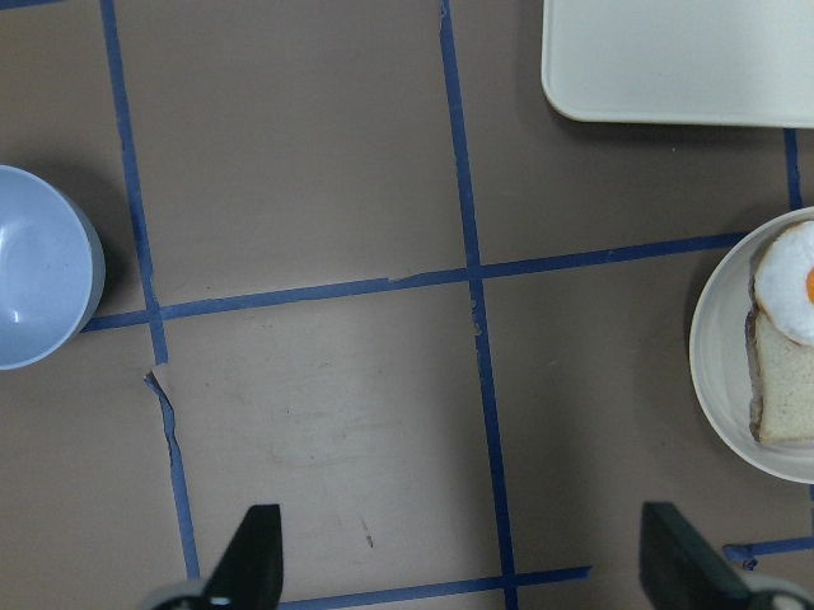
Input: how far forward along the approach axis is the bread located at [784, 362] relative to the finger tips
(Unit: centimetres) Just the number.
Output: 26.2
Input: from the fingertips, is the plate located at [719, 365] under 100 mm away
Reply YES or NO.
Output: NO
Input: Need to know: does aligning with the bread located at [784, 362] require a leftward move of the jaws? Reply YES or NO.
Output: NO
